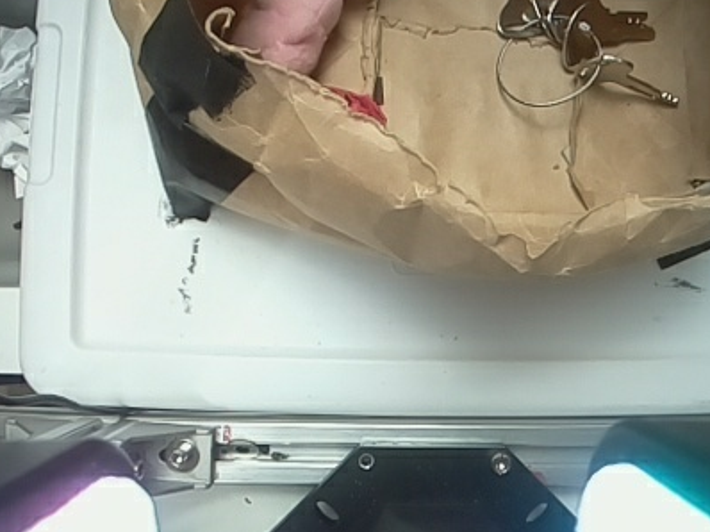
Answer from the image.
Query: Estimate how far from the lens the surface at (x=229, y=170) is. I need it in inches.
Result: 7.9 inches
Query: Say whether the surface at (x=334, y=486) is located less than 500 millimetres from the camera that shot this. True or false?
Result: true
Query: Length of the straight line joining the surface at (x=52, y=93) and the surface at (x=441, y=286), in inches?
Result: 8.7 inches
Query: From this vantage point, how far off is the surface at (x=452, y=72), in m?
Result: 0.291 metres
